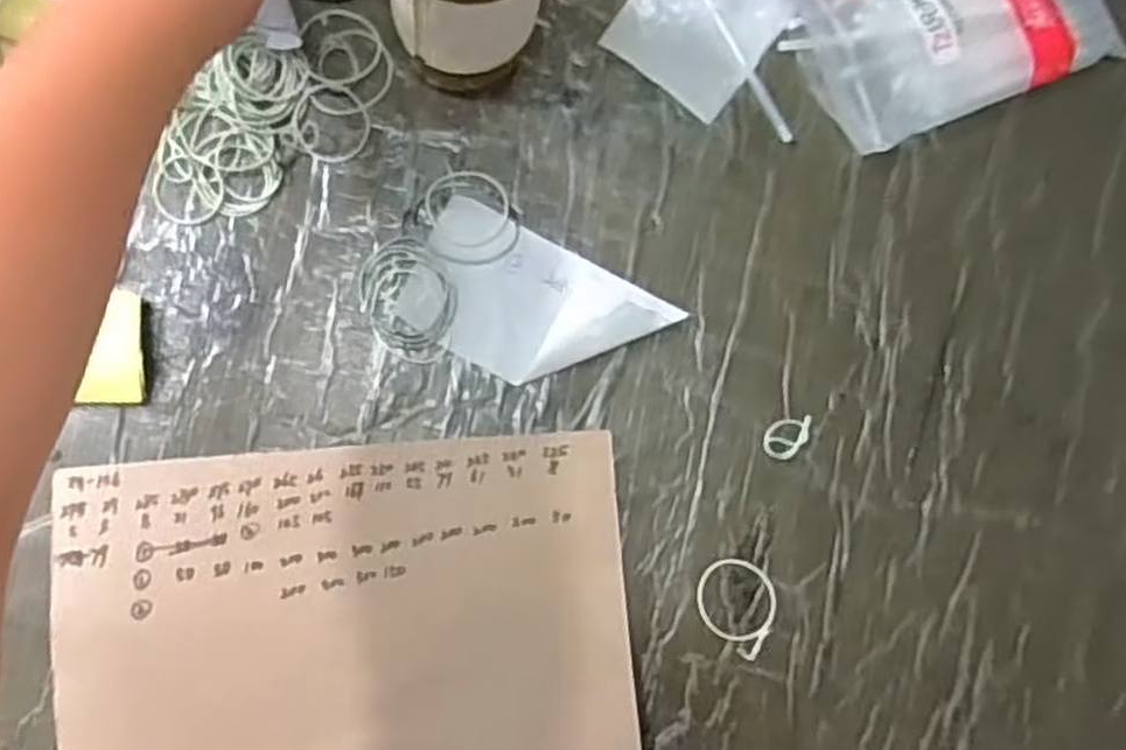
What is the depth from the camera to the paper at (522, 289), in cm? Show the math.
Edges: (450, 196), (681, 322)
Real size across the line of sight ≈ 15.0 cm
Size in pixels = √((681 − 450)² + (322 − 196)²) = 263 px
Focal length ≈ 880 px
Depth = focal length × real size / size in pixels = 880 × 15.0 / 263 = 50.2 cm
